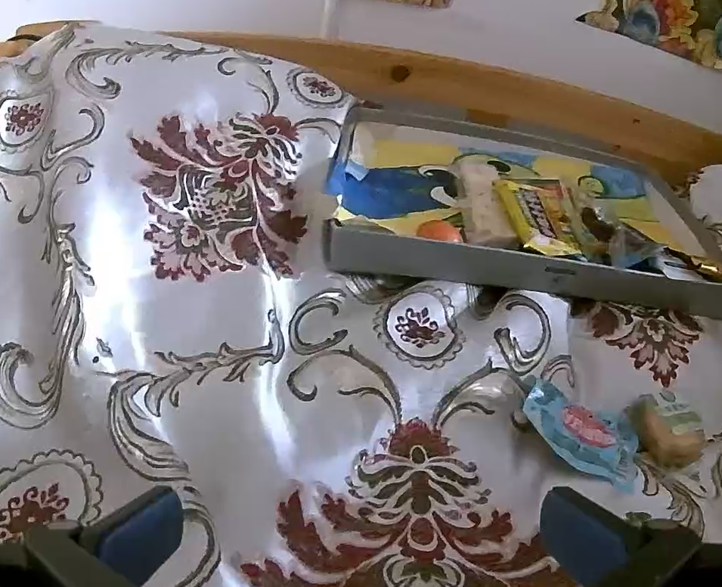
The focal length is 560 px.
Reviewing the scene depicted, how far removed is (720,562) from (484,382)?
0.894 feet

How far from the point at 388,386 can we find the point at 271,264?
133mm

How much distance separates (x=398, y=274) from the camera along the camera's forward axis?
429 millimetres

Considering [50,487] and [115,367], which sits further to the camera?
[115,367]

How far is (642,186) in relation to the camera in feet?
1.944

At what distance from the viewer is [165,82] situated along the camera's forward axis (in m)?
0.438

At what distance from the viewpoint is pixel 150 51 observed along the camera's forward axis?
0.454 m

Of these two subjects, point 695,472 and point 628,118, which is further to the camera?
point 628,118

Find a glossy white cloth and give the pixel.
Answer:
[177,300]

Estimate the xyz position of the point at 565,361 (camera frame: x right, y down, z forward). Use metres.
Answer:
(0.143, 0.046, 0.372)

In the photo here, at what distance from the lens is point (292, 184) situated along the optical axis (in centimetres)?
44.9

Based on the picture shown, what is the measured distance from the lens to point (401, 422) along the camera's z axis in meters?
0.322

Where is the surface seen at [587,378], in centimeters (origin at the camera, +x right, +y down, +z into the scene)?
(16.2, 5.8, 37.3)

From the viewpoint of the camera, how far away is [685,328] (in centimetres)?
39.7

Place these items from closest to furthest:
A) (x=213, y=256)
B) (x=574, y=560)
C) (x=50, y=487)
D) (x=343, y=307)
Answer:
1. (x=574, y=560)
2. (x=50, y=487)
3. (x=213, y=256)
4. (x=343, y=307)

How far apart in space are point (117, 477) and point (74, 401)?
0.048 metres

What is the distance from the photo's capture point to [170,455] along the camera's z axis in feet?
0.766

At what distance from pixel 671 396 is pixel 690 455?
0.045 m
